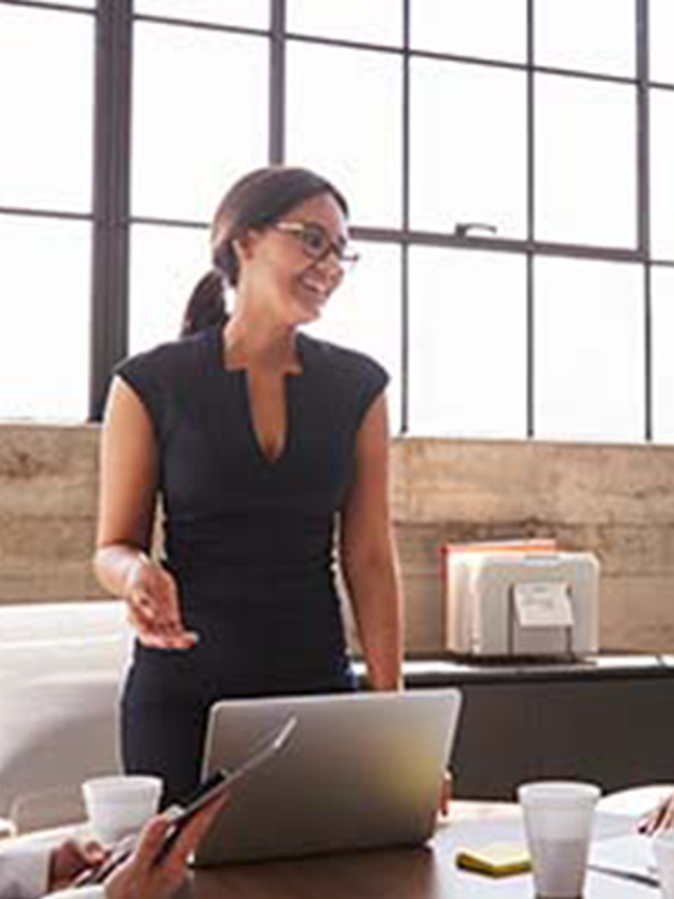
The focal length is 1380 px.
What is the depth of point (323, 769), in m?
1.593
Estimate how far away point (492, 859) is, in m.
1.591
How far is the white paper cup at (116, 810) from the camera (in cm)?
149.9
